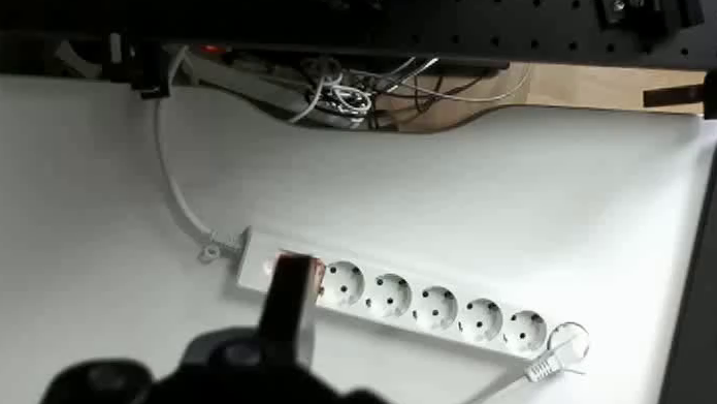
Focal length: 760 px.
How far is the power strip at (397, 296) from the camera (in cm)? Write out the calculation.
Physical size ≈ 27.6 cm
Opposite edges: (241, 257), (548, 334)
Size in pixels = √((548 − 241)² + (334 − 257)²) = 317 px
Distance = focal length × physical size / size in pixels = 760 × 27.6 / 317 = 66.2 cm
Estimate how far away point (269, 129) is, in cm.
64.4
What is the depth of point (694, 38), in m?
0.60
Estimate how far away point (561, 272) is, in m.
0.70
